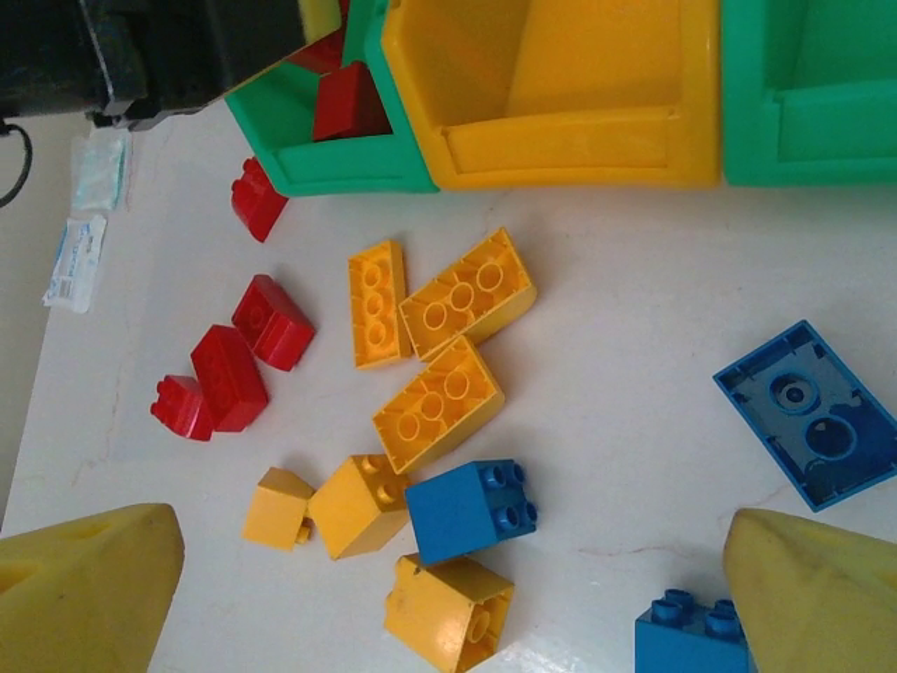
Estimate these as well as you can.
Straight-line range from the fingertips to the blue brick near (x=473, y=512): 12.4 cm.
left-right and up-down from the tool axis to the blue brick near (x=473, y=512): Right: 0.8 cm / down: 8.4 cm.
